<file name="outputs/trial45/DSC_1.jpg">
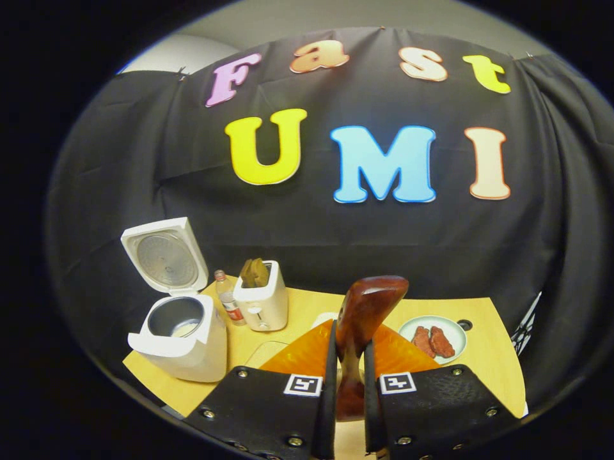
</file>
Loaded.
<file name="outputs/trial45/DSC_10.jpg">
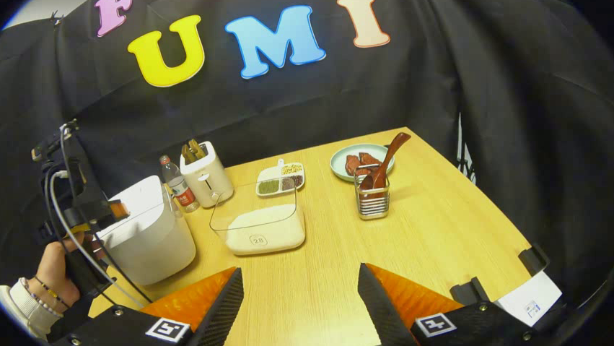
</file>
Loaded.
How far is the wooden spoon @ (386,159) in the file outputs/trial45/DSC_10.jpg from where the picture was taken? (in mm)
494 mm.
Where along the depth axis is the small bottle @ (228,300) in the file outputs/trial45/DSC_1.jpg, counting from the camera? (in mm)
536 mm.
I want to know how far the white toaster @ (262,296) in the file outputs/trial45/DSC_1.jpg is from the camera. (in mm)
505 mm.
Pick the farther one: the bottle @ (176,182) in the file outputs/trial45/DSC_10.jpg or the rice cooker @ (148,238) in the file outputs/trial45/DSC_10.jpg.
The bottle.
